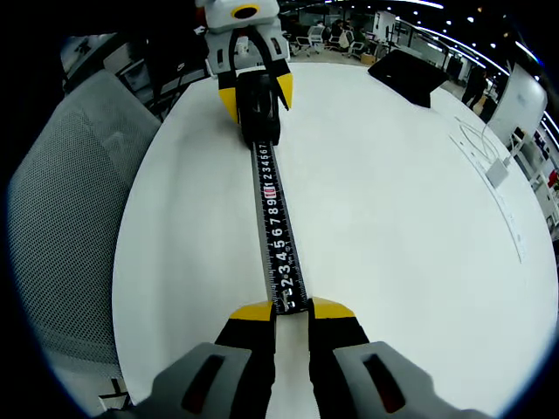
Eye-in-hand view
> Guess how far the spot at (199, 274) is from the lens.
Approximately 13.8 cm
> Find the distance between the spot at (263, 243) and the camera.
Approximately 14.6 cm
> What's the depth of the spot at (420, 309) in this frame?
Approximately 11.3 cm
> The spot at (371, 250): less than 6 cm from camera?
No
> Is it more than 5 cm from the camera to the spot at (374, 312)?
Yes
